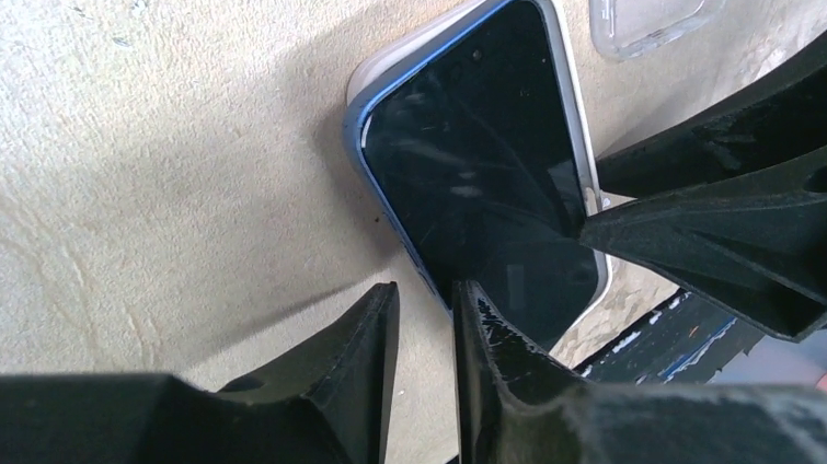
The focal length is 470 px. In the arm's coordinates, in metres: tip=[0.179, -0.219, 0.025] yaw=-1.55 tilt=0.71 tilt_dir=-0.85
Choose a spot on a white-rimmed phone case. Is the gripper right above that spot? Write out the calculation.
White-rimmed phone case: pixel (371, 69)
Where the gripper would land: (409, 274)
Gap right in the image ~ -0.008 m
Gap up in the image ~ 0.066 m
Image right, in the arm's axes = (cos(yaw), sin(yaw)) = (cos(-1.55), sin(-1.55)) = (0.021, -1.000)
Image up, in the arm's axes = (-sin(yaw), cos(yaw)) = (1.000, 0.021)
Move = gap right * image right + gap up * image up = -0.008 * (0.021, -1.000) + 0.066 * (1.000, 0.021) = (0.066, 0.009) m
New position = tip + move = (0.179, -0.219) + (0.066, 0.009) = (0.245, -0.210) m
Distance to move = sqrt(0.066**2 + 0.009**2) = 0.067 m
Lined up (within 0.02 m)? 0.067 >= 0.02, so no
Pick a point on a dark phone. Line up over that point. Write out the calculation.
Dark phone: pixel (469, 151)
Where the gripper would land: (409, 274)
Gap right in the image ~ 0.018 m
Gap up in the image ~ 0.042 m
Image right, in the arm's axes = (cos(yaw), sin(yaw)) = (cos(-1.55), sin(-1.55)) = (0.021, -1.000)
Image up, in the arm's axes = (-sin(yaw), cos(yaw)) = (1.000, 0.021)
Move = gap right * image right + gap up * image up = 0.018 * (0.021, -1.000) + 0.042 * (1.000, 0.021) = (0.042, -0.017) m
New position = tip + move = (0.179, -0.219) + (0.042, -0.017) = (0.221, -0.236) m
Distance to move = sqrt(0.042**2 + (-0.017)**2) = 0.045 m
Lined up already (within 0.02 m)? 0.045 >= 0.02, so no
